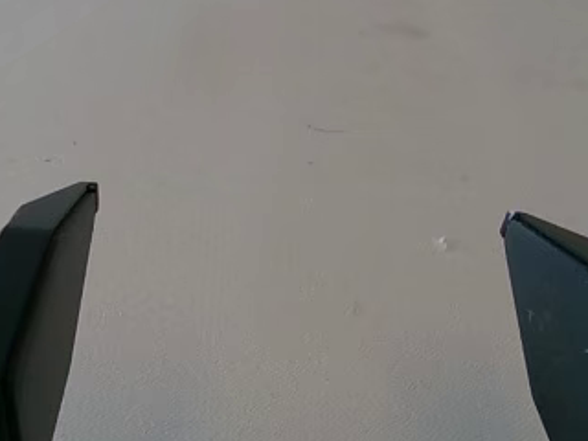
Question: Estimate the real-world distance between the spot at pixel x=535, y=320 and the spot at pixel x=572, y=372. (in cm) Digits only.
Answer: 1.3

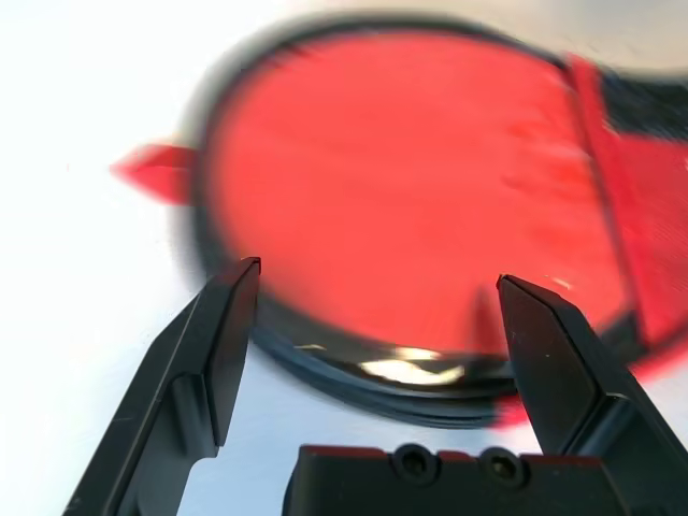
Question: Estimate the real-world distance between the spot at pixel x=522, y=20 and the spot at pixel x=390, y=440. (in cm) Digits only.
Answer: 26.3

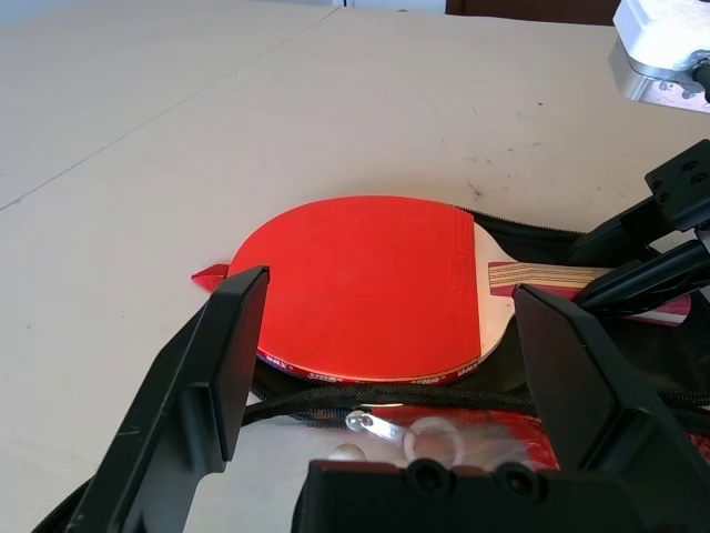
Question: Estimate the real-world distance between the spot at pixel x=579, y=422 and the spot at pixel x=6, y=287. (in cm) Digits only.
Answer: 33.1

